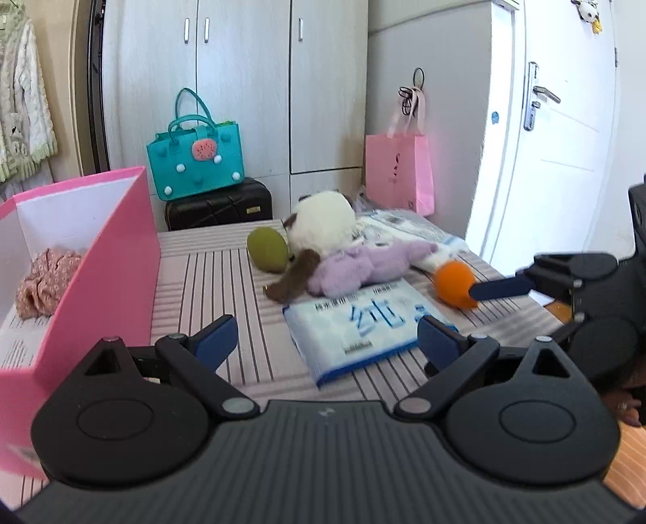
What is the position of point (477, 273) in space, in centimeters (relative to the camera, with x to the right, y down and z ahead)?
(17.9, 3.0, 32.5)

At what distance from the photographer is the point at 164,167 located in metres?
0.801

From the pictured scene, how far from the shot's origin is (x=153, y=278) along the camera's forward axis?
26.6 centimetres

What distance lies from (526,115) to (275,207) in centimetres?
100.5

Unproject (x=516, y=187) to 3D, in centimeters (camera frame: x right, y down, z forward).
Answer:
(60.3, -19.4, 80.3)

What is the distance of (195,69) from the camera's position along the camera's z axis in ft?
2.780

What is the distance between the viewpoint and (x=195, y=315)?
245 millimetres

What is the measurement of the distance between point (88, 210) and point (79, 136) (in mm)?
985

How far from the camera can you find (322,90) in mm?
1094

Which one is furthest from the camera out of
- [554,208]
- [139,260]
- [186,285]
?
[554,208]

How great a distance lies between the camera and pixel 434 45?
2.534 ft

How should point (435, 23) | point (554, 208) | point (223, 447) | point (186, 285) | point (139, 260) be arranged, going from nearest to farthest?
point (223, 447) < point (139, 260) < point (186, 285) < point (435, 23) < point (554, 208)

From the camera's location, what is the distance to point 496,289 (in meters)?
0.209

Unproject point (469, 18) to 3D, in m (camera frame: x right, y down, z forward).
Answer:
(0.410, -0.657, 0.598)

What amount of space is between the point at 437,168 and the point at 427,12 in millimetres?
563

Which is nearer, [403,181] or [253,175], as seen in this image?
[403,181]

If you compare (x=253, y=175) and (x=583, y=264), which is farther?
(x=253, y=175)

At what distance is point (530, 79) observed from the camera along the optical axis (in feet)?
2.064

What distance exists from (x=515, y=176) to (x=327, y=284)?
82.7 cm

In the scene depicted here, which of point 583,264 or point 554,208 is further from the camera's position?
point 554,208

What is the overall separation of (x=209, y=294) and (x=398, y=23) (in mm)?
1176

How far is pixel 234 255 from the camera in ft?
1.115

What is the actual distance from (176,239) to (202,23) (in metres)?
0.908
